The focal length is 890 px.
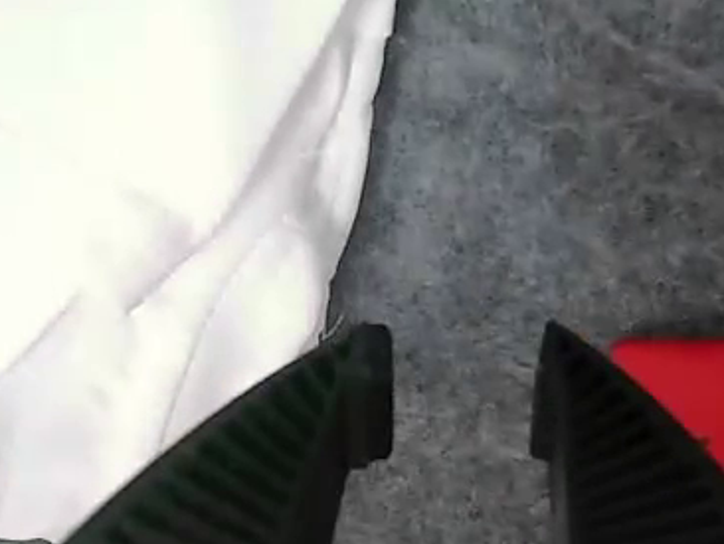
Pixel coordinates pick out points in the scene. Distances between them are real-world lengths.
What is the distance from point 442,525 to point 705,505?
0.112 meters

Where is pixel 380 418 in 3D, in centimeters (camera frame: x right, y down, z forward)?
(0.3, 2.0, 12.4)

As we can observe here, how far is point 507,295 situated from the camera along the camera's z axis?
17.9cm

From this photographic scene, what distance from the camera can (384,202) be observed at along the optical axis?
6.84 inches

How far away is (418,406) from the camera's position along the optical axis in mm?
188

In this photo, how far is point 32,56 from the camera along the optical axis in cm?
16.7

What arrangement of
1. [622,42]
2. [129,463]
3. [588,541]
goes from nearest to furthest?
[588,541] < [622,42] < [129,463]

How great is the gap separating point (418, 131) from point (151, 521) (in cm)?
9.6

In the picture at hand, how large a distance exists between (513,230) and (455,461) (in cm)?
5.3

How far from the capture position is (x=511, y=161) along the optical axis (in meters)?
0.170

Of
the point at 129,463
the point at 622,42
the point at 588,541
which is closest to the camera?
the point at 588,541

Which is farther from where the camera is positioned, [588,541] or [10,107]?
[10,107]

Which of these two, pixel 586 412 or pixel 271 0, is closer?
pixel 586 412

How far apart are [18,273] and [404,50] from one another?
8.7 centimetres

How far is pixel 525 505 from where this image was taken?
0.196m

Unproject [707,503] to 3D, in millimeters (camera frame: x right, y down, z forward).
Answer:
(36, 24, 92)

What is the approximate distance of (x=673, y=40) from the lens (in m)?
0.160

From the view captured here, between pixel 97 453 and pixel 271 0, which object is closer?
pixel 271 0

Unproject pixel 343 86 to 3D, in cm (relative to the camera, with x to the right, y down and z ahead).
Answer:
(-0.4, -3.5, 16.5)

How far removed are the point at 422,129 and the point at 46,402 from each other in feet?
0.308

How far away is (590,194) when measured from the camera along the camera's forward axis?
0.561 ft

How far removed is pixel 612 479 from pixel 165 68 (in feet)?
0.365

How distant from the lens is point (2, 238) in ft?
0.589
